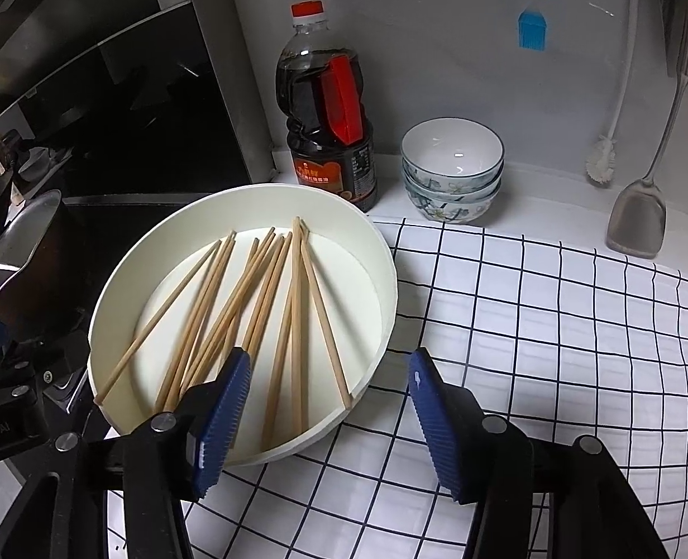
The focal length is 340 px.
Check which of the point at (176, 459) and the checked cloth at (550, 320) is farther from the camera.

the checked cloth at (550, 320)

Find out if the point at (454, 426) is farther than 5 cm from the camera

yes

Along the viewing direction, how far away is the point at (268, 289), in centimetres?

approx. 33.2 cm

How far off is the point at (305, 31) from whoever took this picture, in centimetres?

approx. 27.6 cm

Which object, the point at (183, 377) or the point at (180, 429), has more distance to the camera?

the point at (183, 377)

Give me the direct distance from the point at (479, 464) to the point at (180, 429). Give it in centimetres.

approx. 7.5 cm

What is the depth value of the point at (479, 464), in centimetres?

approx. 6.8 cm

